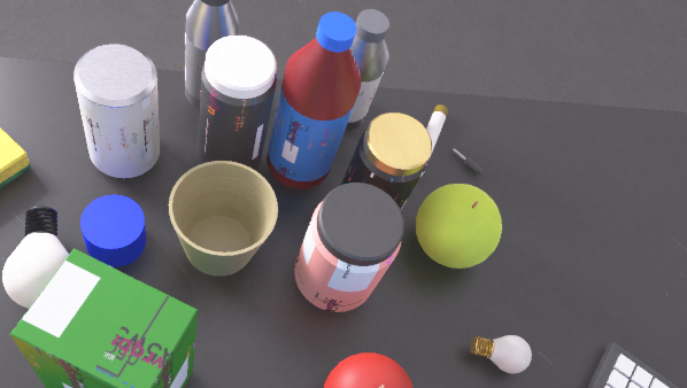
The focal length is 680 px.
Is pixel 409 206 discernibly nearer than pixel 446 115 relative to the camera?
Yes

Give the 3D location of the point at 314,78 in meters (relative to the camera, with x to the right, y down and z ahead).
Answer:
(-0.024, -0.094, 0.557)

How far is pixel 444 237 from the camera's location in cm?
62.4

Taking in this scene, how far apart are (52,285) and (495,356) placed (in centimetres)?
38.4

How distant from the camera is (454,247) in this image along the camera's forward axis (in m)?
0.623

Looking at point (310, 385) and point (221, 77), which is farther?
point (310, 385)

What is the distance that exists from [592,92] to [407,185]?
1.290 m

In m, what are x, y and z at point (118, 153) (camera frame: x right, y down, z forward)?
(-0.201, -0.037, 0.607)

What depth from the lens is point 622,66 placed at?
5.943 ft

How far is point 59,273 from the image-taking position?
0.437m

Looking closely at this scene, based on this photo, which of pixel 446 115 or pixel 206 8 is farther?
pixel 446 115

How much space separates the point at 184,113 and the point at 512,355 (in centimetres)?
40.2

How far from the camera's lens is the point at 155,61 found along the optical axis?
1.496 m

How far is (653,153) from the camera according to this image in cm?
81.5

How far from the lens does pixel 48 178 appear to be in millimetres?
633

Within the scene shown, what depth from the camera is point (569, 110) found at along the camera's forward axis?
0.820 meters

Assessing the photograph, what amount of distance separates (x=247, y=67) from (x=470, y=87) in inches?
46.02
